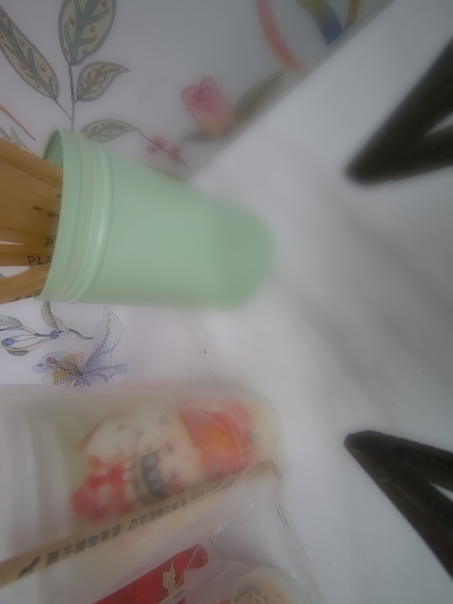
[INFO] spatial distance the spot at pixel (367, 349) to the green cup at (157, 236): 14.8 centimetres.
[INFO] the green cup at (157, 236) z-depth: 16.5 centimetres.
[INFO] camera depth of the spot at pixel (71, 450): 11.1 centimetres.
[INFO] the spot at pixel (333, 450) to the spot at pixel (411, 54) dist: 26.2 centimetres.
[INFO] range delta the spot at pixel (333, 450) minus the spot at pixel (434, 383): 3.3 centimetres.
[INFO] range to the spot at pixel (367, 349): 16.8 centimetres.
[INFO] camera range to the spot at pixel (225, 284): 21.4 centimetres.
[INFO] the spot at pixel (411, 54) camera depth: 16.8 centimetres.
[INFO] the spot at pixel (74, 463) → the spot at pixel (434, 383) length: 17.6 centimetres.
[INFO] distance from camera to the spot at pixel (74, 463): 10.7 centimetres.
